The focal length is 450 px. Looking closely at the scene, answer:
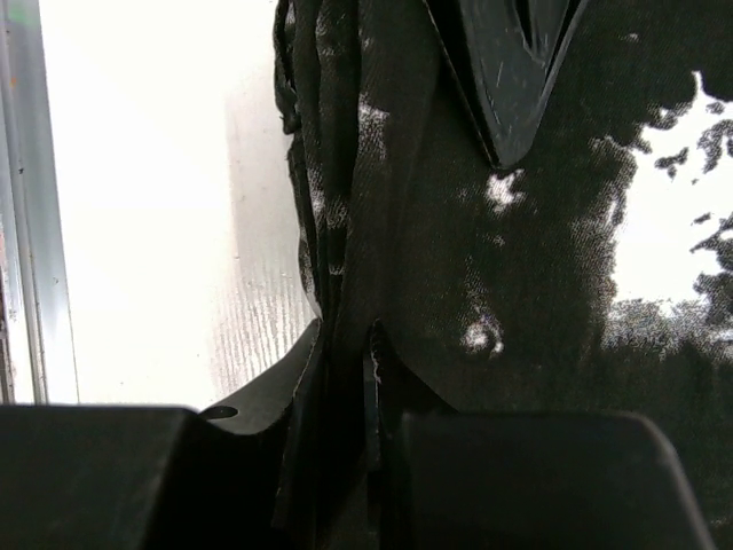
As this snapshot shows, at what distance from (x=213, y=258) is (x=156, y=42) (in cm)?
11.3

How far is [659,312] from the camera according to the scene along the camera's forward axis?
0.188m

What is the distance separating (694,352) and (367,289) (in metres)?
0.149

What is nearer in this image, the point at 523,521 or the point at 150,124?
the point at 523,521

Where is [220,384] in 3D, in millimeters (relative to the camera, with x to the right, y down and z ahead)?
(-72, 50, 218)

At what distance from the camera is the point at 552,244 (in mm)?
182

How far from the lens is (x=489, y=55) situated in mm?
134

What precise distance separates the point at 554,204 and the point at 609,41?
0.222ft

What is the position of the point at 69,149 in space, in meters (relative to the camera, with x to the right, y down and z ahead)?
(-0.150, -0.067, 0.224)

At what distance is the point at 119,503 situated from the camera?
0.030 metres

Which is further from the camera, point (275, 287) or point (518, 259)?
point (275, 287)

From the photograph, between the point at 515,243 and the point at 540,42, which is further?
the point at 515,243

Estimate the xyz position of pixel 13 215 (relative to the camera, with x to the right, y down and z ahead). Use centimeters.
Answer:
(-18.1, -3.4, 22.6)

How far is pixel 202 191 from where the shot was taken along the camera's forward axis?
0.724 feet

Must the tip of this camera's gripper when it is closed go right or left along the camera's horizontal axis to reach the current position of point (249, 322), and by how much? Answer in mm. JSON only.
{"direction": "left", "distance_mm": 51}

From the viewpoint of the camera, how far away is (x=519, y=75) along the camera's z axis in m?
0.142

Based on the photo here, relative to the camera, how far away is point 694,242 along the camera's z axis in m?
0.187

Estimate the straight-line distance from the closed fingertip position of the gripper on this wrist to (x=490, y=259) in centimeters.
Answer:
6.9

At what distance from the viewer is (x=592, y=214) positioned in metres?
0.184

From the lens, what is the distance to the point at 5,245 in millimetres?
226

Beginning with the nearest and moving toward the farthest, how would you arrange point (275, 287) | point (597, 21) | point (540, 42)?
point (540, 42)
point (597, 21)
point (275, 287)

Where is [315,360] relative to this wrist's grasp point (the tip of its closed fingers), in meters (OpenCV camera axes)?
(-0.006, 0.002, -0.043)

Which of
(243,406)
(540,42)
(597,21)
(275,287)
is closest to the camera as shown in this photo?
(243,406)

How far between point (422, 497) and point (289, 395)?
0.050 m

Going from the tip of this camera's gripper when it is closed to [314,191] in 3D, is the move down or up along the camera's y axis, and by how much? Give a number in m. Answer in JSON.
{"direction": "up", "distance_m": 0.044}

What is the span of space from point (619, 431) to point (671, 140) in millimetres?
199

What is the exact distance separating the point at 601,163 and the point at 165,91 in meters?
0.207
